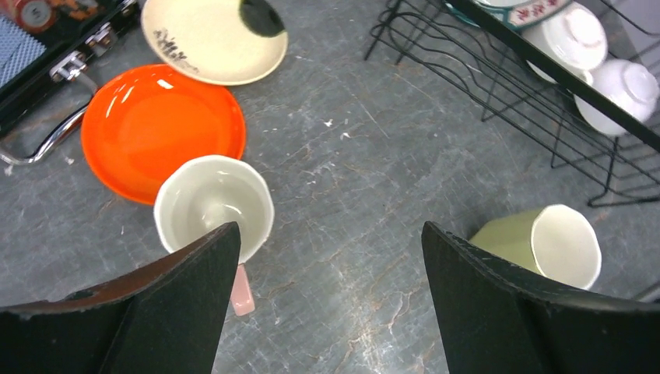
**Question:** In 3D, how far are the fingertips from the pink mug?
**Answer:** 16 centimeters.

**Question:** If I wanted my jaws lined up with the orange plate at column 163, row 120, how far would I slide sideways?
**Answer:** Left 17 centimeters.

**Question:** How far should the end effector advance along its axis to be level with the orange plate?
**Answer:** 19 centimeters.

